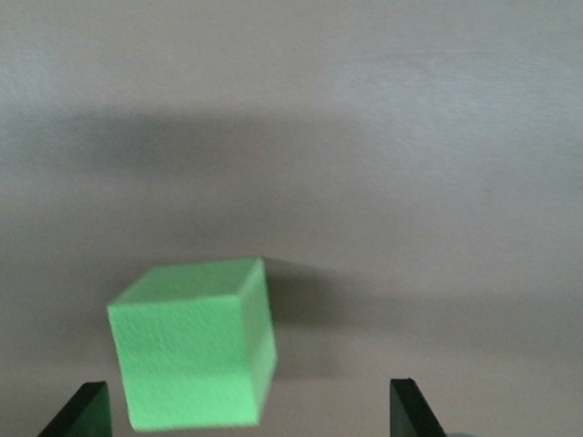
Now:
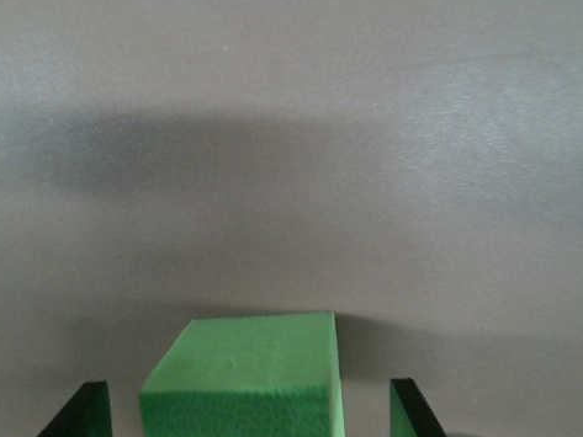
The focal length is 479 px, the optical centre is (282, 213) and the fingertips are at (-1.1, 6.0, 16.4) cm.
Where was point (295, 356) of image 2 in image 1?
[222, 282]
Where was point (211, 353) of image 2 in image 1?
[165, 285]
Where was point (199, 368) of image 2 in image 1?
[152, 293]
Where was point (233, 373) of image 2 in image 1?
[175, 294]
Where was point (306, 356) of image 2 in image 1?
[230, 281]
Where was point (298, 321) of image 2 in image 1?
[235, 264]
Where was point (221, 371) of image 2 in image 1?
[167, 294]
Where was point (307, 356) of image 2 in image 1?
[231, 281]
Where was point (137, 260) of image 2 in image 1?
[119, 226]
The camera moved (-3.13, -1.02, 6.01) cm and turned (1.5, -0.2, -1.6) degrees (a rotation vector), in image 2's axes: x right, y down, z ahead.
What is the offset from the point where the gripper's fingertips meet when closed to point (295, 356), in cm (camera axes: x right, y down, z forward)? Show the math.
In image 1: (222, 282)
Lens distortion: small
Without the rotation = (222, 282) rotated by (-1.5, 0.2, 1.6) degrees = (221, 293)
Disparity in x = 221 - 295 = -74 px
Pixels from centre = 221 - 282 = -61 px
Depth = (focal length × move right - pixels from centre × move ahead) / disparity = (479 × (-3.13) - (-61) × 6.01) / (-74) = (-1499.27 - (-366.61)) / (-74) = -1132.66 / (-74) = 15.3 cm
Right of the camera = (x - centre x) × depth / focal length = (295 - 282) × 15.3 / 479 = 0.4 cm
Down from the camera = (y - centre y) × depth / focal length = (356 - 213) × 15.3 / 479 = 4.6 cm
Offset = (right, down, depth) - fingertips = (0.4, 4.6, 15.3) - (-1.1, 6.0, 16.4) = (1.5, -1.4, -1.1) cm
If I closed now, would that point be between the fingertips? maybe
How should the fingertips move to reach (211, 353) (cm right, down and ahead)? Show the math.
In image 1: (165, 285)
Lens distortion: small
Without the rotation = (165, 285) rotated by (-1.5, 0.2, 1.6) degrees = (164, 295)
Disparity in y = 295 - 353 = -58 px
Pixels from centre = 295 - 213 = 82 px
Depth = (focal length × move down - pixels from centre × move ahead) / disparity = (479 × (-1.02) - 82 × 6.01) / (-58) = (-488.58 - 492.82) / (-58) = -981.4 / (-58) = 16.9 cm
Right of the camera = (x - centre x) × depth / focal length = (211 - 282) × 16.9 / 479 = -2.5 cm
Down from the camera = (y - centre y) × depth / focal length = (353 - 213) × 16.9 / 479 = 4.9 cm
Offset = (right, down, depth) - fingertips = (-2.5, 4.9, 16.9) - (-1.1, 6.0, 16.4) = (-1.4, -1.1, 0.5) cm
If I closed now, would that point be between the fingertips? maybe
